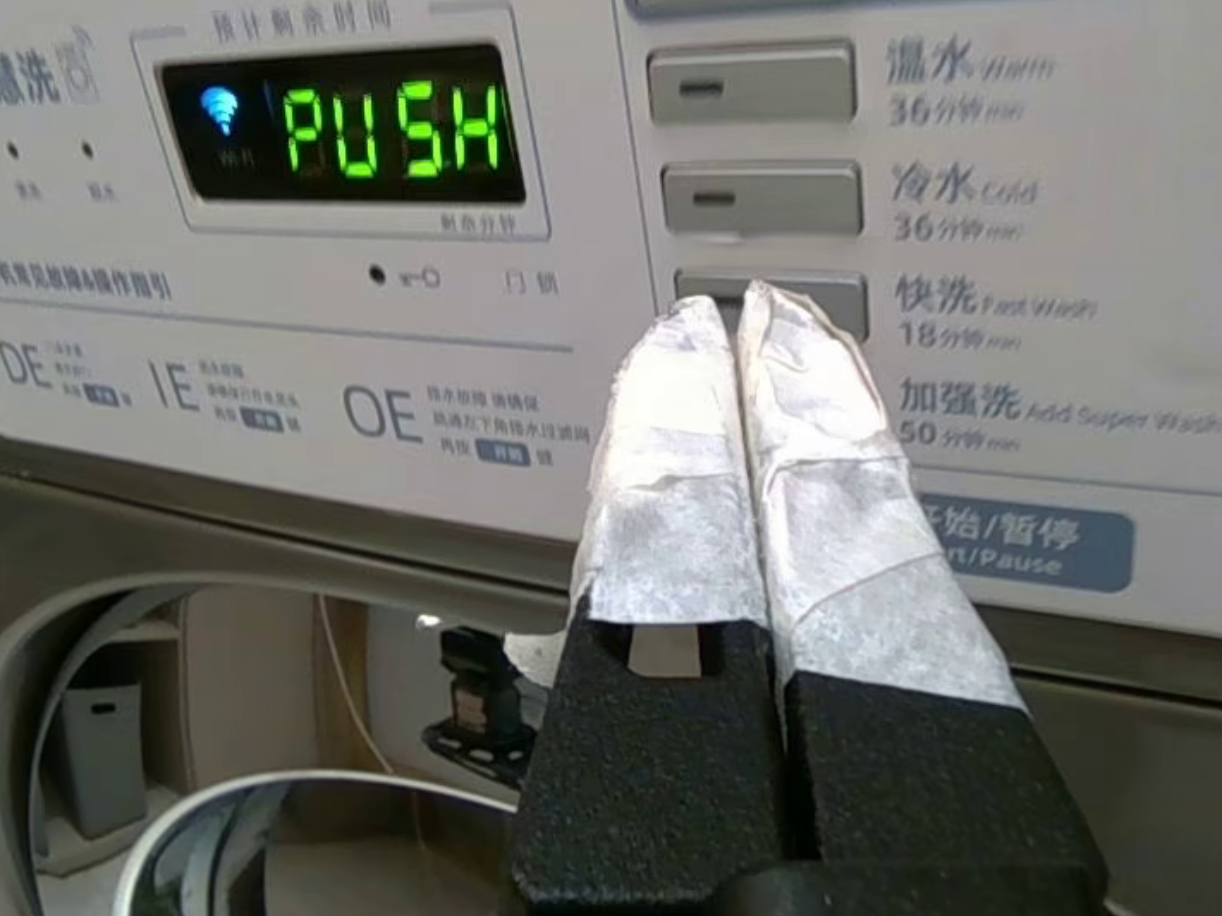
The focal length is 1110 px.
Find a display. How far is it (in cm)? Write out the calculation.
Location: (380, 124)
Edges: (337, 54), (346, 200)
Apparent size = √((346 - 337)² + (200 - 54)²) = 146 px
Physical size ≈ 2.6 cm
Distance from the camera = focal length × physical size / apparent size = 1110 × 2.6 / 146 = 19.8 cm
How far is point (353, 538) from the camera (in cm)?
24.1
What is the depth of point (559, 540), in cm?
21.4
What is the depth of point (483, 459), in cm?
21.1
